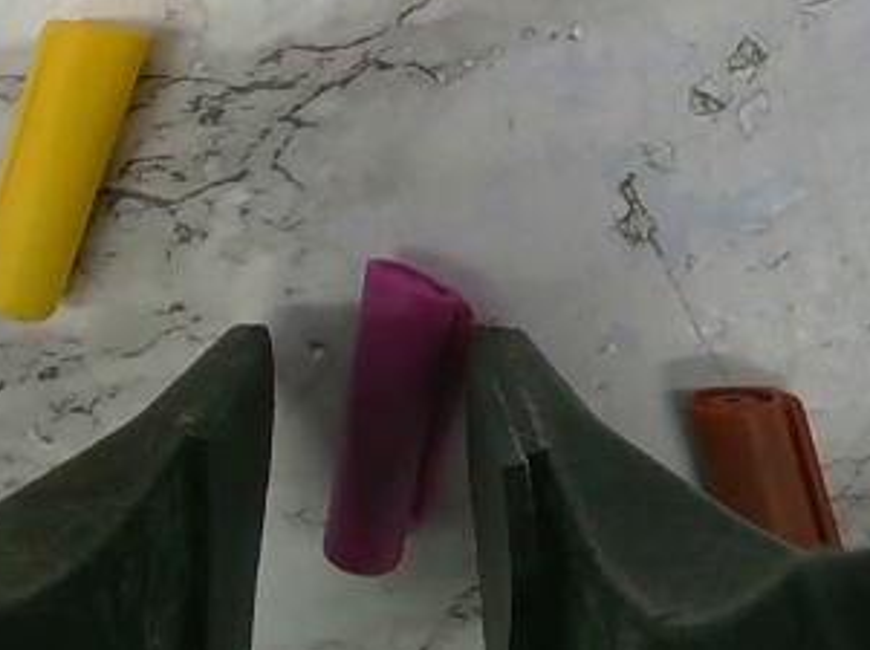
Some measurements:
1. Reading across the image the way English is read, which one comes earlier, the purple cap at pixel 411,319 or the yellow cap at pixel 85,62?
The yellow cap
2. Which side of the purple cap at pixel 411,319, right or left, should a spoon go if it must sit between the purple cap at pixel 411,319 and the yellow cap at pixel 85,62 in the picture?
Left
